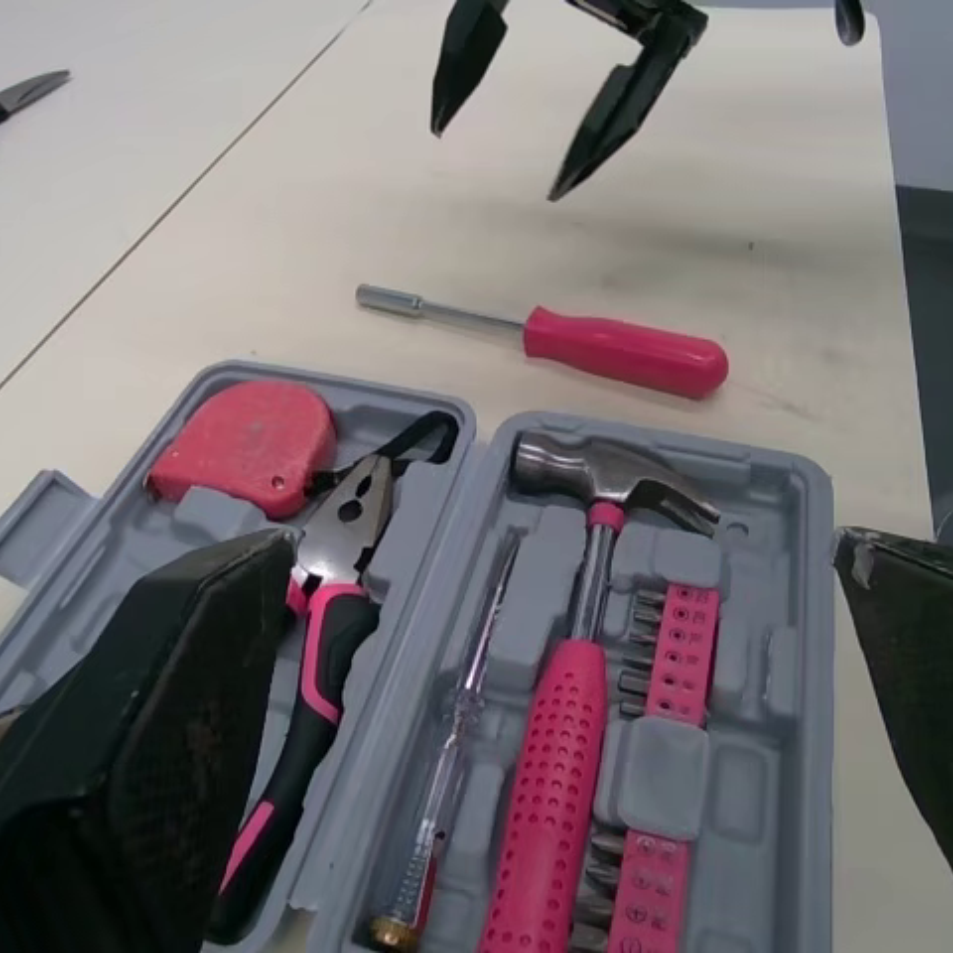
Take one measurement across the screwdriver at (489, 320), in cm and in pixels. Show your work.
Real size ≈ 17.0 cm
Opposite edges: (358, 290), (726, 375)
Size in pixels = √((726 − 358)² + (375 − 290)²) = 378 px
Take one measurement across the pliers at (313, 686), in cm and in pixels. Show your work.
Real size ≈ 14.2 cm
Opposite edges: (264, 893), (368, 457)
Size in pixels = √((368 − 264)² + (893 − 457)²) = 448 px
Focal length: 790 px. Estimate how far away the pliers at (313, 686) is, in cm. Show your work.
Distance from the camera = focal length × real size / size in pixels = 790 × 14.2 / 448 = 25.0 cm
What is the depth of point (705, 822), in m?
0.206
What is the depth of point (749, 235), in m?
0.384
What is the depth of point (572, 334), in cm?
32.9
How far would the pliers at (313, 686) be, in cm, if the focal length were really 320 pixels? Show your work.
Distance from the camera = focal length × real size / size in pixels = 320 × 14.2 / 448 = 10.1 cm
